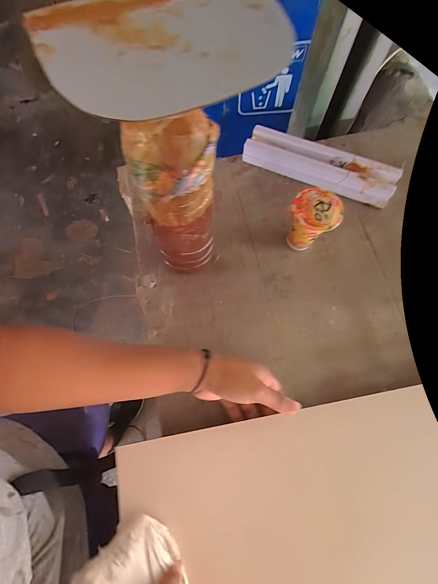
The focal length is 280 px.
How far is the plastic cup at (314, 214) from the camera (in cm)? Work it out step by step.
Endpoints: (308, 186), (308, 248)
Physical span ≈ 9.6 cm
Apparent span = 248 − 186 = 62 px
Depth = focal length × physical span / apparent span = 280 × 9.6 / 62 = 43.4 cm
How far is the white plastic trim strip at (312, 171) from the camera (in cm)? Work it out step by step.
Endpoints: (244, 144), (395, 190)
Physical span ≈ 28.7 cm
Apparent span = √((395 − 244)² + (190 − 144)²) = 158 px
Depth = focal length × physical span / apparent span = 280 × 28.7 / 158 = 50.9 cm
